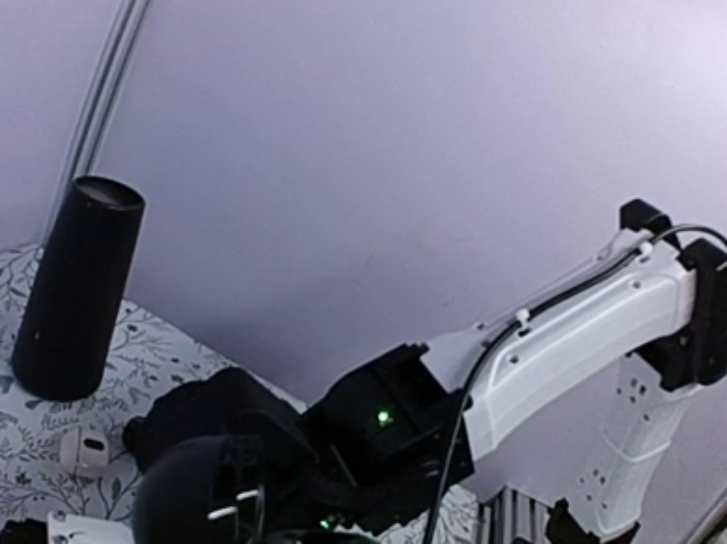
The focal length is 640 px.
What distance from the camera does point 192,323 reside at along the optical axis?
33.81 inches

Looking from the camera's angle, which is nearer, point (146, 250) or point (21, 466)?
point (21, 466)

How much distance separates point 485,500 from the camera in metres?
0.83

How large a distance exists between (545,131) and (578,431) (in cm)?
38.1

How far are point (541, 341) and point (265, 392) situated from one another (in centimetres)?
15.6

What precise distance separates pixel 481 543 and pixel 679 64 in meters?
0.60

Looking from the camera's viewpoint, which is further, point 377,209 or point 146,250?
point 146,250

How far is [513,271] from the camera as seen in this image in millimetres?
749

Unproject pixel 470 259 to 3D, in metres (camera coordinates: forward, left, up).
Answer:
(0.758, -0.129, 0.015)

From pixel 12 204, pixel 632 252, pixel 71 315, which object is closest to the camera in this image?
pixel 632 252

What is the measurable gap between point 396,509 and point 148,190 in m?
0.65

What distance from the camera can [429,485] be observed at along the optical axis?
323mm

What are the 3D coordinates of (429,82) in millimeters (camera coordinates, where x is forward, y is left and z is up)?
(725, -80, 222)

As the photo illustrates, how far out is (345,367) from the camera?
0.82m

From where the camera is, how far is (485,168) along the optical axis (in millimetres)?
733

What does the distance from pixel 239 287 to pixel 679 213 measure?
565mm

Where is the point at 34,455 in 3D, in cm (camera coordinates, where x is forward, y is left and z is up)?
(48.9, 28.7, -16.1)

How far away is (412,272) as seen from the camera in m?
0.78

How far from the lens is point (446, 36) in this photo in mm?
709

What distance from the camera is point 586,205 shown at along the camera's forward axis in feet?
2.35

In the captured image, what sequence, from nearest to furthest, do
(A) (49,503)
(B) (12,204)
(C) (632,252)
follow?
1. (C) (632,252)
2. (A) (49,503)
3. (B) (12,204)

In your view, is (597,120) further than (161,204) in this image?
No

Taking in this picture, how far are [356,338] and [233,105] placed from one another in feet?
1.11
